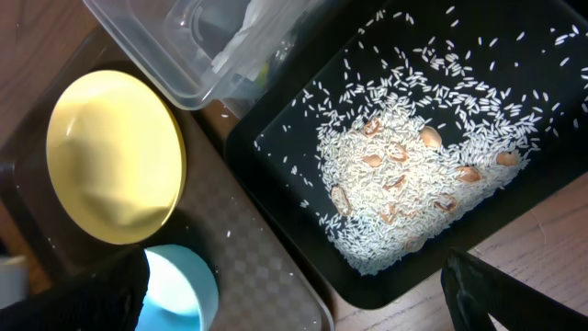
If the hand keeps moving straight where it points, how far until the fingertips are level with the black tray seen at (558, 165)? approx. 12.2 centimeters
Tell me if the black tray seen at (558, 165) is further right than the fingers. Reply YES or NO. YES
